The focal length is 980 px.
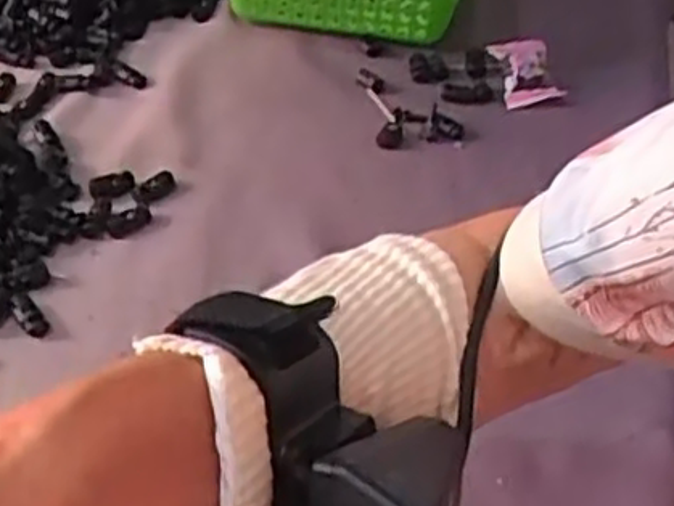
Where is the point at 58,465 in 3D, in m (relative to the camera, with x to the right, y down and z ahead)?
(-0.057, 0.043, 0.198)

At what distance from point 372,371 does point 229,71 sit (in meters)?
0.471

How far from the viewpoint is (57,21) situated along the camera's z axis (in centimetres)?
72.8

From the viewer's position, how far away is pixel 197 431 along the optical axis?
0.789 feet

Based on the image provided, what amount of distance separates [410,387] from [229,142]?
1.242 ft

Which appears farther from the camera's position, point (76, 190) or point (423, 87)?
point (423, 87)

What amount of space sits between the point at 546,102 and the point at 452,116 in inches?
2.95

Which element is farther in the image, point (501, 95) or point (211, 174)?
point (501, 95)

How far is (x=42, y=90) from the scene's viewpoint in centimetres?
67.7

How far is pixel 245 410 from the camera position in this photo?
24.3 cm

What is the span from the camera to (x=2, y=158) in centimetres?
59.0

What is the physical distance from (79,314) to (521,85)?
0.366 meters

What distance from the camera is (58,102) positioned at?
0.671m

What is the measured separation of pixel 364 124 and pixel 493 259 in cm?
35.8

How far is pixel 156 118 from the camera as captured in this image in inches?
26.21

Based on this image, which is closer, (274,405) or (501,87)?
(274,405)

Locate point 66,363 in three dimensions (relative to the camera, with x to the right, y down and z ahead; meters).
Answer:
(-0.145, 0.059, 0.517)

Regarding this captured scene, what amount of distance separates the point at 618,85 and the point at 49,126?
0.412m

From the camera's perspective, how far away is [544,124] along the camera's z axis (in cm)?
70.3

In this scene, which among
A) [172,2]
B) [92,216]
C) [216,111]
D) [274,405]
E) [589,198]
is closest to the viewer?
[274,405]

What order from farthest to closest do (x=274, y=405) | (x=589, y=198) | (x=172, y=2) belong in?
(x=172, y=2), (x=589, y=198), (x=274, y=405)

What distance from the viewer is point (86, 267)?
558 millimetres

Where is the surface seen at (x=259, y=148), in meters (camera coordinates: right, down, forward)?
(-0.052, -0.070, 0.656)
